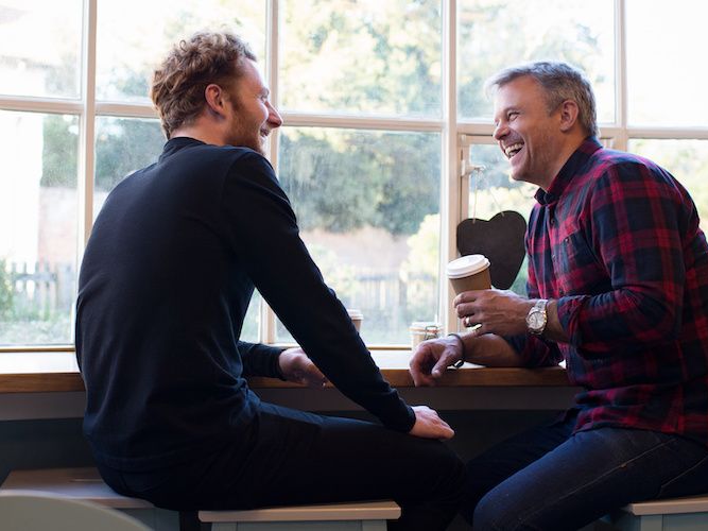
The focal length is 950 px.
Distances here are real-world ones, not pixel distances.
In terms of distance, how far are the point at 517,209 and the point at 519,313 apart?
3.45ft

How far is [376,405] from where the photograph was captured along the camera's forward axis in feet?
5.92

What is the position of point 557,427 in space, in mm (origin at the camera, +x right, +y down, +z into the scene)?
(480, 382, 2259)

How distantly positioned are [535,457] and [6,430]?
1296 millimetres

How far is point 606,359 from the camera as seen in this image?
80.2 inches

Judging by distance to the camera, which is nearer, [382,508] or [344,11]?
[382,508]

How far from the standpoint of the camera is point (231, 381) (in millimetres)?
1738

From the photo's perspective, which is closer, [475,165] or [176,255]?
[176,255]

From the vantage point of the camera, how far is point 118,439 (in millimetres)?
1693

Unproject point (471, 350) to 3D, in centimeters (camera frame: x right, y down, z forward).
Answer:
(28, 20, 226)

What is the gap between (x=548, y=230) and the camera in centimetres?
222

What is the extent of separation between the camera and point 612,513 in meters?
1.97

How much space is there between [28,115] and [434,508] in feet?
5.33

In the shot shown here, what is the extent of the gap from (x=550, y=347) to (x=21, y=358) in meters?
1.35

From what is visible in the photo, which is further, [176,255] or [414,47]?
[414,47]

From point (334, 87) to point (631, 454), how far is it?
1536mm

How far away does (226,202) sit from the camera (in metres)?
1.70

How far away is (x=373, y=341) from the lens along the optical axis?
298 cm

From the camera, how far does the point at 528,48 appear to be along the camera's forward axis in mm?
3084

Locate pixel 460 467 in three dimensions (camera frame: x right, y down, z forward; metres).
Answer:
(0.22, 0.41, 1.95)

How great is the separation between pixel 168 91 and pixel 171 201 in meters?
0.35

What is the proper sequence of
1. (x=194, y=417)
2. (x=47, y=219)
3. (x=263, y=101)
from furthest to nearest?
(x=47, y=219) > (x=263, y=101) > (x=194, y=417)

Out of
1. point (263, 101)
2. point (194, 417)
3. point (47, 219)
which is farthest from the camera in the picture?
point (47, 219)
